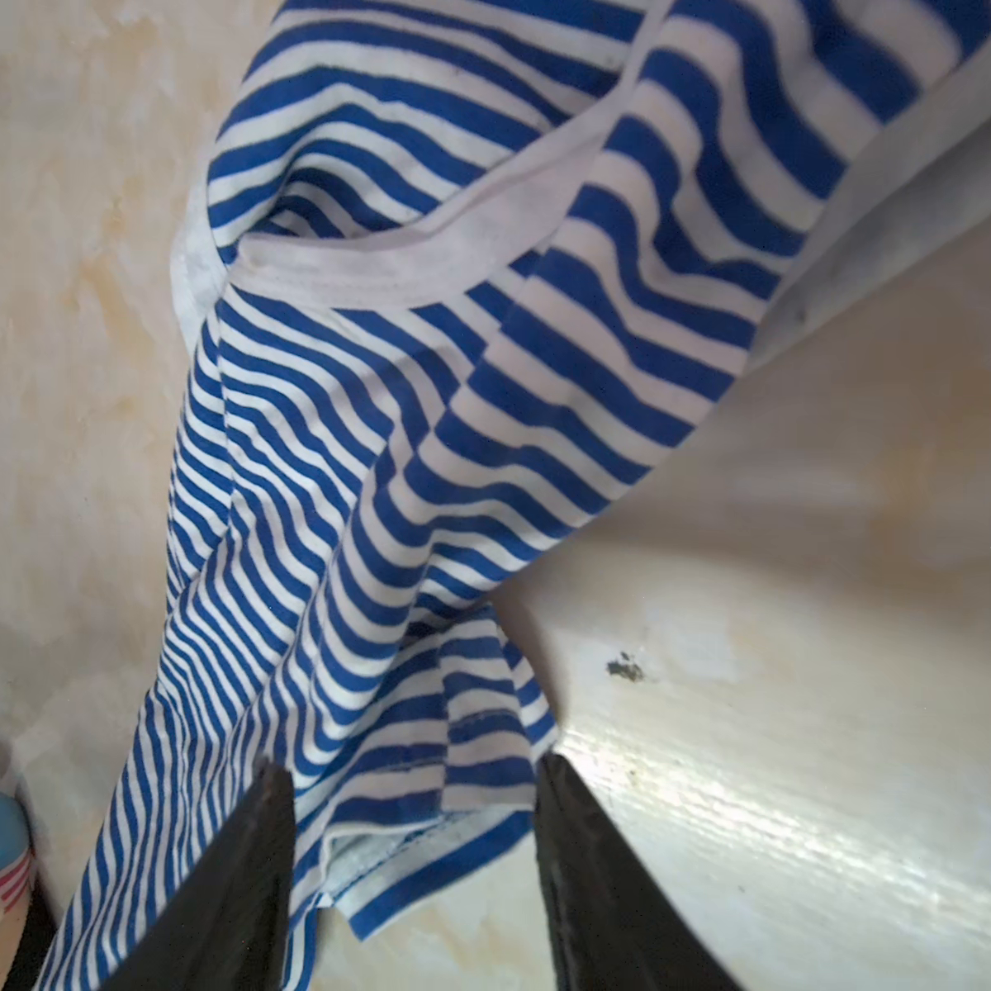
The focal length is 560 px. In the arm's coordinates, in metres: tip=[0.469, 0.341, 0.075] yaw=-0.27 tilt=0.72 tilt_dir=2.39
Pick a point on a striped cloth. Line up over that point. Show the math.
Striped cloth: at (563, 135)
Spot straight below the gripper: (519, 705)
Gap right in the picture ≈ 0.005 m
Gap up in the picture ≈ 0.108 m
Picture right, in the arm's axes = (cos(yaw), sin(yaw)) = (cos(-0.27), sin(-0.27)) = (0.964, -0.267)
Picture up, in the arm's axes = (-sin(yaw), cos(yaw)) = (0.267, 0.964)
Move = gap right × picture right + gap up × picture up = 0.005 × (0.964, -0.267) + 0.108 × (0.267, 0.964) = (0.034, 0.103) m
Goal = tip + move = (0.469, 0.341) + (0.034, 0.103) = (0.503, 0.444) m
Distance to move = √(0.034² + 0.103²) = 0.108 m
Already lined up (within 0.02 m)? 0.108 ≥ 0.02, so no
